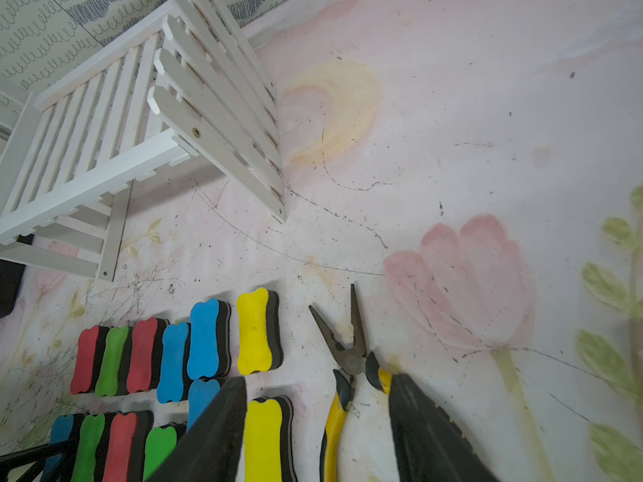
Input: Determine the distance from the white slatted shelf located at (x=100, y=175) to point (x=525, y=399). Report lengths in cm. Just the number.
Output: 34.5
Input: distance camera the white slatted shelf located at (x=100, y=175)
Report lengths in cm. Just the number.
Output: 20.8
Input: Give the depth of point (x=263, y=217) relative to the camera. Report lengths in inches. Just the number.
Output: 12.6
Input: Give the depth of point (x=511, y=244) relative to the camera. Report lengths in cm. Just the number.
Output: 21.8
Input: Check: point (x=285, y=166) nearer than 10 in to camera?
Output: No.
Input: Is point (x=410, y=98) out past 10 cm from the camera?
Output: Yes.
